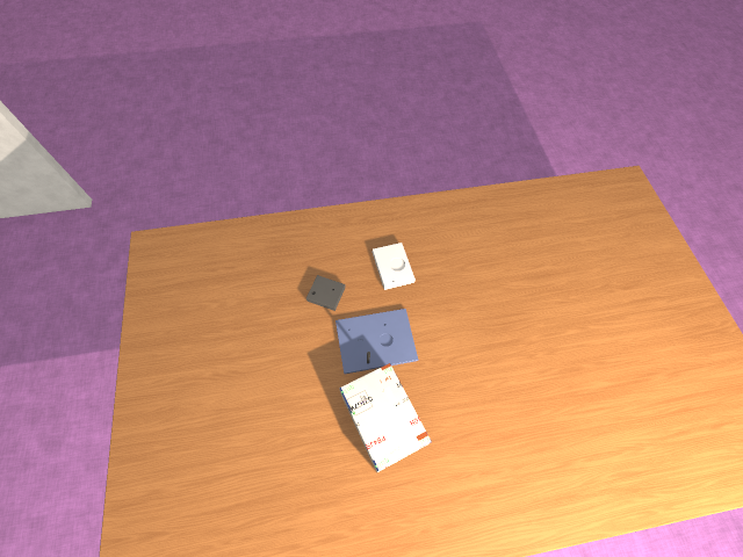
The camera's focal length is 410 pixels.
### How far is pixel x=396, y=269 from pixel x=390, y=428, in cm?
33.9

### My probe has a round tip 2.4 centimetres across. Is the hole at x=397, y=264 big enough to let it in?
Yes.

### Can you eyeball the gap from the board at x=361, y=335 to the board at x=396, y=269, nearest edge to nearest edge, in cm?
5.4

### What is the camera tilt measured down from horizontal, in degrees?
63

